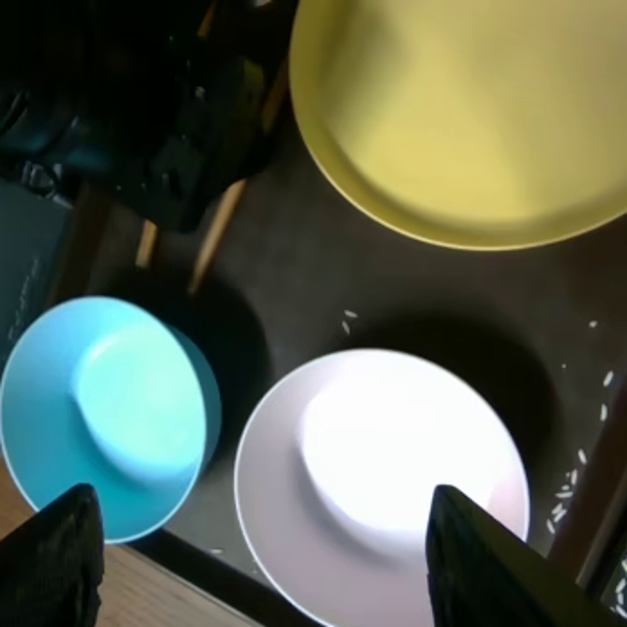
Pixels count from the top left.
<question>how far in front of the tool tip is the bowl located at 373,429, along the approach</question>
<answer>around 15.6 centimetres</answer>
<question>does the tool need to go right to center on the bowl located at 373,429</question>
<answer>yes</answer>
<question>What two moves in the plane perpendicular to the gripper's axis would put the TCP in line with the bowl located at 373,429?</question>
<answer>right: 5.3 centimetres, then down: 8.8 centimetres</answer>
